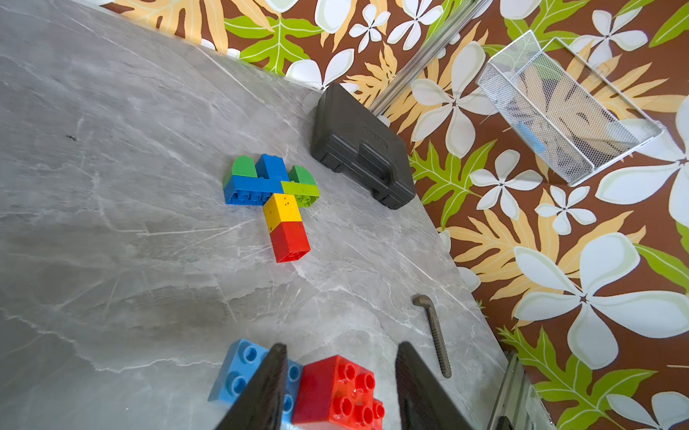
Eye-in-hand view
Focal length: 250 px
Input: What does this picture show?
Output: It shows your gripper over a grey marbled surface with colorful toy bricks, a dark plastic case and a metal tool, beside a brown floral background.
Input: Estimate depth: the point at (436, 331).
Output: About 17.6 in.
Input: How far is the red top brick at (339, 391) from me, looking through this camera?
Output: About 5.7 in.
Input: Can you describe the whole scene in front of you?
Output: You are looking down at a grey marbled surface, with a blue and a red toy brick near your dark gripper fingers and a group of multicolored bricks farther away. A dark carrying case and a bent-ended metal tool with a ridged handle also lie on the surface. Beyond the edge is a brown background with white flowers and green and tan leaves, where a white mesh organizer sits.
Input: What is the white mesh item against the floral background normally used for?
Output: It is normally used for holding and organizing small items.
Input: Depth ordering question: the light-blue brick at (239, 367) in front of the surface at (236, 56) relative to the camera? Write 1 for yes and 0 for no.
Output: 1
